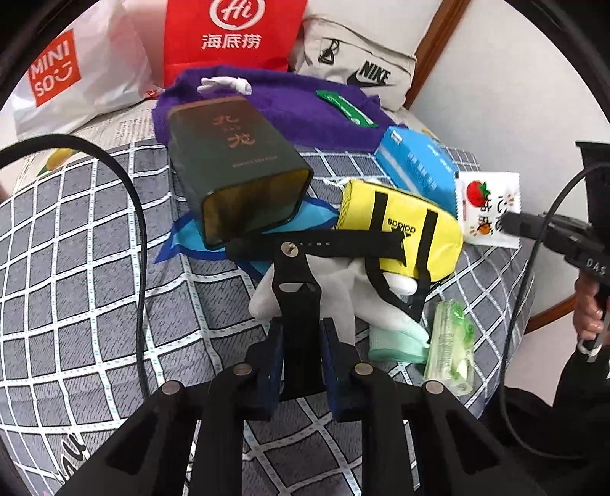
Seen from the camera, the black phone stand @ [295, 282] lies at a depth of 125 millimetres.
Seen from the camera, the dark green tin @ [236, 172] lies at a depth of 125 millimetres.
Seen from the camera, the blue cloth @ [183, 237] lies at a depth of 155 millimetres.
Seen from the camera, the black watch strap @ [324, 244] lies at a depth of 155 millimetres.
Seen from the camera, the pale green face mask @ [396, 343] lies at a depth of 155 millimetres.
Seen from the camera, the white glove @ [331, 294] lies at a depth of 144 millimetres.
